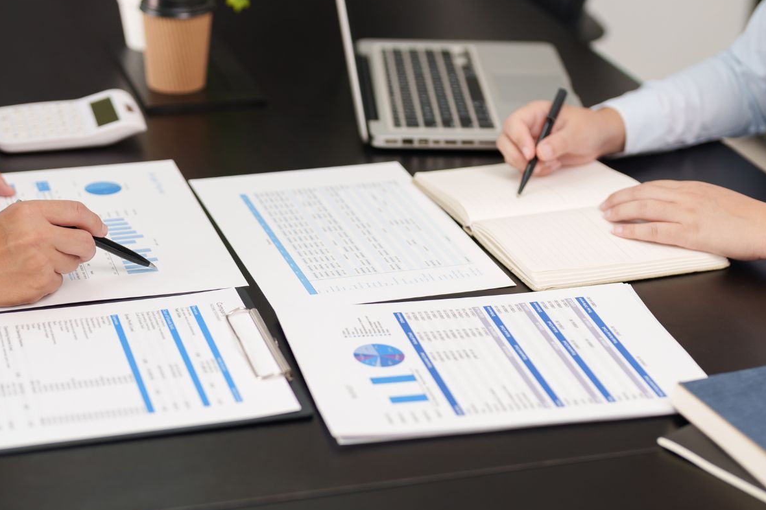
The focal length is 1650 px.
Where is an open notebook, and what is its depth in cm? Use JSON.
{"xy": [556, 225], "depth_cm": 140.0}
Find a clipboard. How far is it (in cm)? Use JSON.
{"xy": [251, 354], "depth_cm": 119.7}
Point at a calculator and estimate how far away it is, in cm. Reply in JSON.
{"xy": [66, 123], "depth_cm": 153.7}
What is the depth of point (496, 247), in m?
1.365
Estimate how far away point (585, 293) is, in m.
1.310
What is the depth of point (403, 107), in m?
1.600
